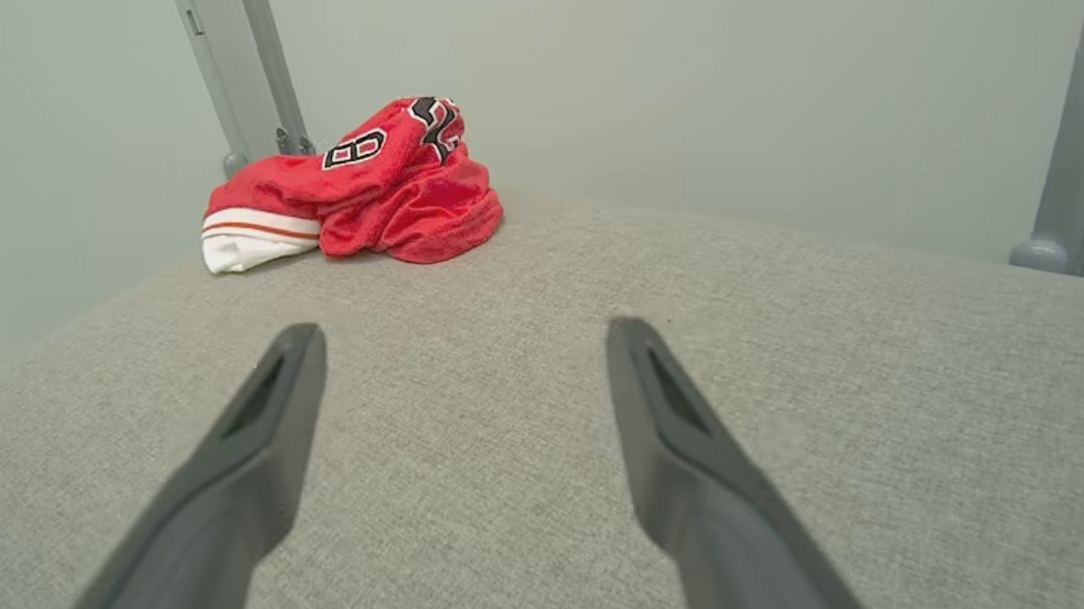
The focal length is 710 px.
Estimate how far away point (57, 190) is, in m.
0.935
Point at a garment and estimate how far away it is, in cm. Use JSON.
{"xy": [391, 197], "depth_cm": 42.8}
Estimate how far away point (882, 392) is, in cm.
26.3
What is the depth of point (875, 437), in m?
0.244
